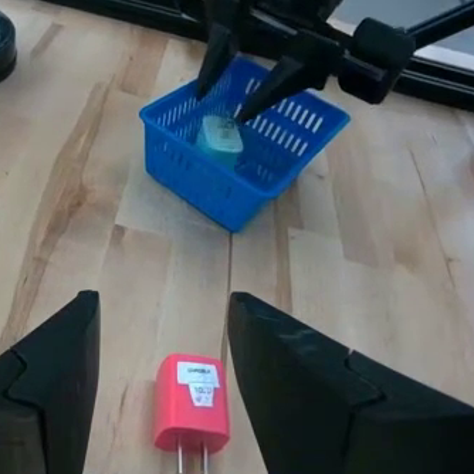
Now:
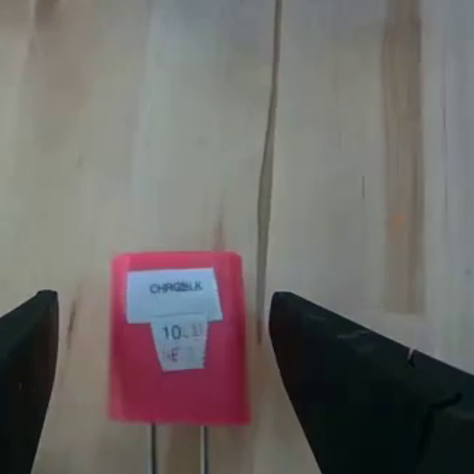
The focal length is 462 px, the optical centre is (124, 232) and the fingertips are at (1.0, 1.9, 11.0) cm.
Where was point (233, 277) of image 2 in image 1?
[222, 371]
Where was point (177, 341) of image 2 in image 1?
[200, 394]
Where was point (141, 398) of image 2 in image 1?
[184, 417]
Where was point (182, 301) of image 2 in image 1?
[202, 377]
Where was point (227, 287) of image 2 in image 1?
[221, 374]
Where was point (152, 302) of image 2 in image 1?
[188, 376]
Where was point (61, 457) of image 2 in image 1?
out of view
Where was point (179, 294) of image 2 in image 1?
[200, 374]
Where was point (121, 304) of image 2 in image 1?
[174, 374]
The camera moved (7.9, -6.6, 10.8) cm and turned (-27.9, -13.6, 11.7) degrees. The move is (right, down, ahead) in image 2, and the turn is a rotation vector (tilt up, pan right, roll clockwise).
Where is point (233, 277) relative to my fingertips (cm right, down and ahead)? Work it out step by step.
In image 1: (222, 371)
Lens distortion: small
Without the rotation = (222, 371) rotated by (27.9, 13.6, -11.7) degrees = (349, 107)
Disparity in y = 107 - 277 = -170 px
Pixels from centre = 107 - 232 = -125 px
Depth = (focal length · move down - pixels from centre · move ahead) / disparity = (462 · (-6.6) - (-125) · 10.8) / (-170) = (-3049.2 - (-1350)) / (-170) = -1699.2 / (-170) = 10.0 cm
Right of the camera = (x - centre x) · depth / focal length = (233 - 124) · 10.0 / 462 = 2.4 cm
Down from the camera = (y - centre y) · depth / focal length = (277 - 232) · 10.0 / 462 = 1.0 cm
Offset = (right, down, depth) - fingertips = (2.4, 1.0, 10.0) - (1.0, 1.9, 11.0) = (1.4, -0.9, -1.0) cm
Would the fingertips close on that exact spot? maybe
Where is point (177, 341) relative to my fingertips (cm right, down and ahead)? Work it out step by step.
In image 1: (200, 394)
Lens distortion: small
Without the rotation = (200, 394) rotated by (27.9, 13.6, -11.7) degrees = (325, 135)
Disparity in y = 135 - 341 = -206 px
Pixels from centre = 135 - 232 = -97 px
Depth = (focal length · move down - pixels from centre · move ahead) / disparity = (462 · (-6.6) - (-97) · 10.8) / (-206) = (-3049.2 - (-1047.6)) / (-206) = -2001.6 / (-206) = 9.7 cm
Right of the camera = (x - centre x) · depth / focal length = (177 - 124) · 9.7 / 462 = 1.1 cm
Down from the camera = (y - centre y) · depth / focal length = (341 - 232) · 9.7 / 462 = 2.3 cm
Offset = (right, down, depth) - fingertips = (1.1, 2.3, 9.7) - (1.0, 1.9, 11.0) = (0.1, 0.4, -1.3) cm
Would the fingertips close on that exact spot? yes
